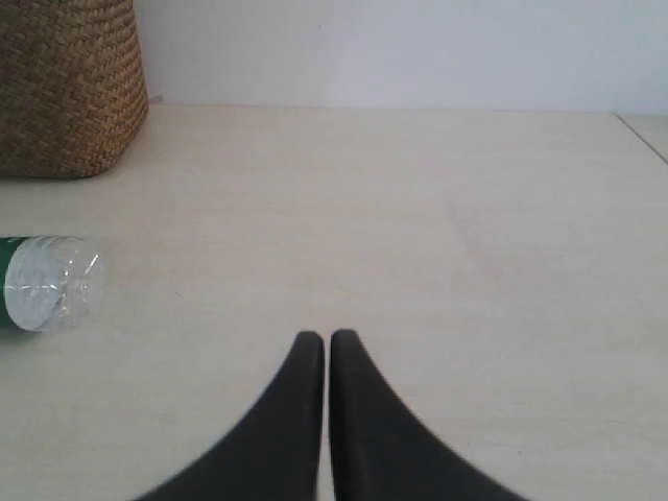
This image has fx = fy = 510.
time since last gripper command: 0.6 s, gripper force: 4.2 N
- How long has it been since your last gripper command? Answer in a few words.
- 0.6 s
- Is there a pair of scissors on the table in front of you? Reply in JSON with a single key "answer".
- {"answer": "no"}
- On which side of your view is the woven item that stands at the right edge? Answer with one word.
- Left
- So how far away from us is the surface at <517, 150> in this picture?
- 57.9 centimeters.
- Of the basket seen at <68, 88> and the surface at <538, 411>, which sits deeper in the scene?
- The basket seen at <68, 88>.
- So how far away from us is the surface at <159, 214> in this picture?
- 46.7 centimeters.
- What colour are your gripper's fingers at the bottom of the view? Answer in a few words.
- Black or dark grey
